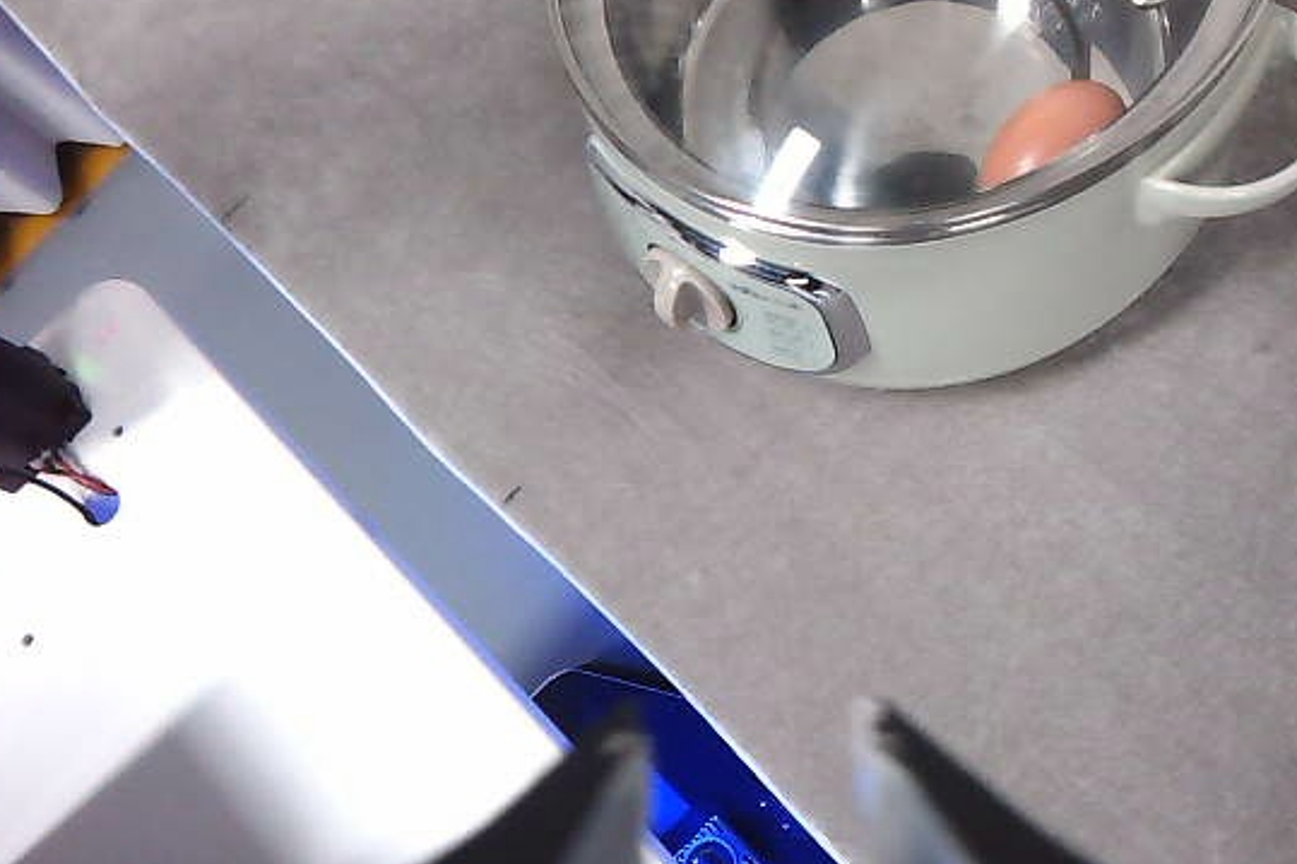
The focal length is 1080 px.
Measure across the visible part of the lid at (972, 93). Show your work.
Actual size: about 18.5 cm
Opposite edges: (583, 93), (1201, 93)
Size in pixels = 1201 - 583 = 618 px
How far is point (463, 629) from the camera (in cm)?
44.9
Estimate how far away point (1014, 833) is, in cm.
9.5
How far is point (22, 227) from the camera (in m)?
1.47
